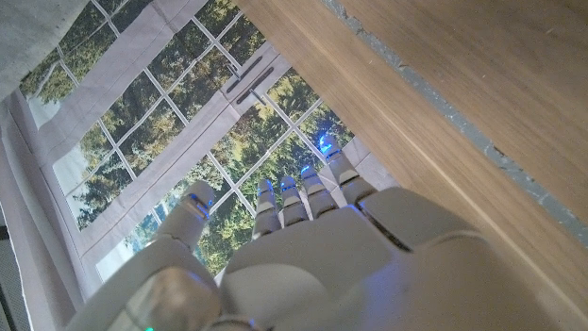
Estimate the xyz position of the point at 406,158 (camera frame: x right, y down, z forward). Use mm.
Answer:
(184, -10, 352)

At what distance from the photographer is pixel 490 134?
0.618 ft

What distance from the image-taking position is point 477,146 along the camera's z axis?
0.691ft

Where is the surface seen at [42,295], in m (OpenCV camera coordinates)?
(-0.621, 0.295, 0.501)

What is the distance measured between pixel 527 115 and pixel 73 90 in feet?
3.34

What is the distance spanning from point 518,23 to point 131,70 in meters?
0.81

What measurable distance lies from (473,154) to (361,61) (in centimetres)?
15.8

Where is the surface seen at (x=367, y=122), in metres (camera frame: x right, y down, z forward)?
(0.131, -0.071, 0.382)

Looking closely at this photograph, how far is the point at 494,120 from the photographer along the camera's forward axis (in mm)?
177

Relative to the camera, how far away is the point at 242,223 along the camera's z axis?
0.48m

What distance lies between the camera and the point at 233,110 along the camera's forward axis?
0.54m

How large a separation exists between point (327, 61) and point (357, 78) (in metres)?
0.07

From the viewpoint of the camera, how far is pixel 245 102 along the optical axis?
53.6 cm

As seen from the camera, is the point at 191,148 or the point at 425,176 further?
the point at 191,148

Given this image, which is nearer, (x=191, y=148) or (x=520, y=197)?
(x=520, y=197)

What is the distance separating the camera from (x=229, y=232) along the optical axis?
1.589 feet

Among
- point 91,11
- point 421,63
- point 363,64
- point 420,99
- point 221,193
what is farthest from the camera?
point 91,11

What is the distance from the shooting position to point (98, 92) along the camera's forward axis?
629mm

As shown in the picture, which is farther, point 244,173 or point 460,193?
point 244,173

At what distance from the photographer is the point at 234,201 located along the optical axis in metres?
0.50

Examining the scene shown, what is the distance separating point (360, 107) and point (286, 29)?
198 mm

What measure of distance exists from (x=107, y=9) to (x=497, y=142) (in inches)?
41.46

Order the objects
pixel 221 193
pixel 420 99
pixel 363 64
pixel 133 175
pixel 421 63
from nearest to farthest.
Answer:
pixel 421 63 → pixel 420 99 → pixel 363 64 → pixel 221 193 → pixel 133 175
